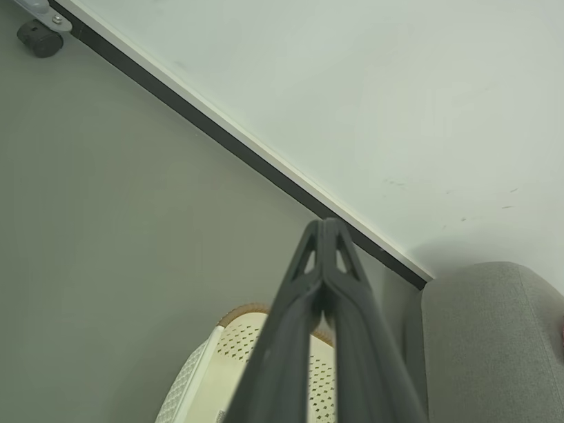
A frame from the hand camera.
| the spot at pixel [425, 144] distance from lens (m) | 0.64 |
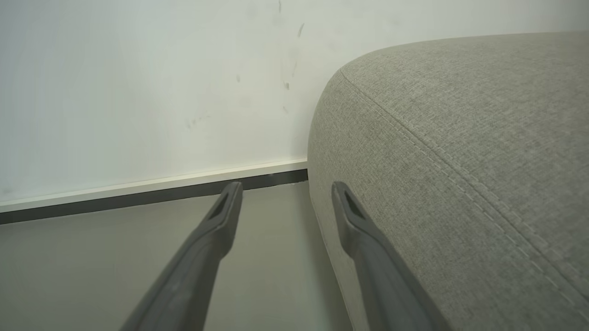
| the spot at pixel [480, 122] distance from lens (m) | 0.13 |
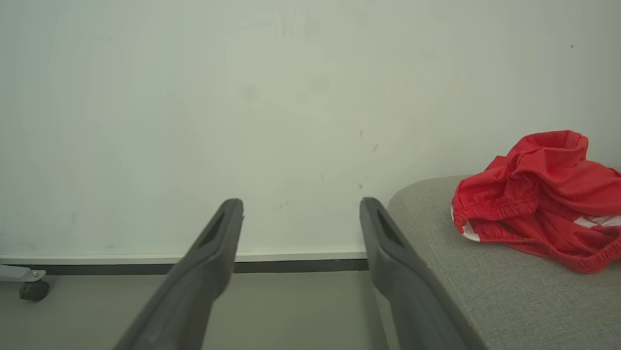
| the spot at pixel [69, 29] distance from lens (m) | 0.59 |
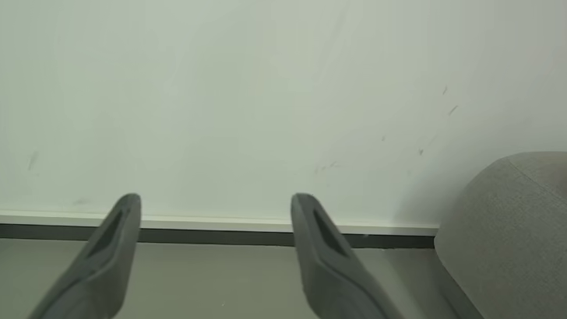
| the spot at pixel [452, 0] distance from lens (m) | 0.69 |
